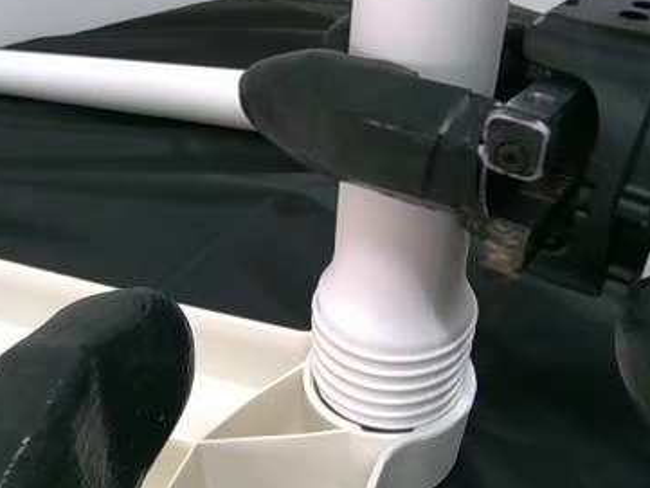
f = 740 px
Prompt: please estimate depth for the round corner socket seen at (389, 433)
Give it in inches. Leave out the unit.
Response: 7.1

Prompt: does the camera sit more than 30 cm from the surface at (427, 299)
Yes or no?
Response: no

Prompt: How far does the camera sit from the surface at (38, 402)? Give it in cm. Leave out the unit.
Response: 6.6

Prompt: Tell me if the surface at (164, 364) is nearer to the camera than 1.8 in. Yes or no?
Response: no

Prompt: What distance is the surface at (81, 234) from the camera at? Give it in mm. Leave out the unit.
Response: 340

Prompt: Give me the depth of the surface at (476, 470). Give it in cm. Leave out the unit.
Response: 21.5

